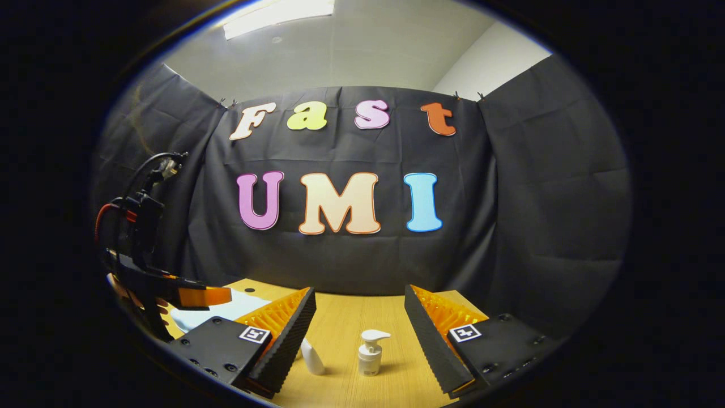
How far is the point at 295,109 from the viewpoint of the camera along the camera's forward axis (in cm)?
96.4

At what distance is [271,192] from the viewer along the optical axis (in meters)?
0.847

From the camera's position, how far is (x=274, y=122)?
3.090 ft

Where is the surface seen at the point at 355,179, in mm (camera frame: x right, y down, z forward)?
(-36, -168, 893)

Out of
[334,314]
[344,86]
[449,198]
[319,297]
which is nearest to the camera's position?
[334,314]

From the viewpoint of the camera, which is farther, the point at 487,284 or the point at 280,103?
the point at 280,103

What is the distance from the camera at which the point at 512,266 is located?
68.9cm

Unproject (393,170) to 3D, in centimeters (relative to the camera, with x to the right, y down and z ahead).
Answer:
(16.0, -22.7, 91.1)

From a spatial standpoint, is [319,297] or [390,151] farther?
[390,151]

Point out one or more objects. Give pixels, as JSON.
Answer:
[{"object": "suitcase", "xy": [226, 311]}, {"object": "small white bottle", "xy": [312, 356]}]

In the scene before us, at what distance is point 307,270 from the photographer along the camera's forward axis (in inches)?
33.03

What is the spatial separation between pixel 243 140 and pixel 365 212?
37.26 inches

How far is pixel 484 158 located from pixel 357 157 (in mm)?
754

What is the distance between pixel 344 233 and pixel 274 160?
589 mm

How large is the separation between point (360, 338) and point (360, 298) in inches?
13.08

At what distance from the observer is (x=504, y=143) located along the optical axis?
762 mm

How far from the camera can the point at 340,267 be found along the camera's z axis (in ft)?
2.731

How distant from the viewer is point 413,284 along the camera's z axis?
825 mm
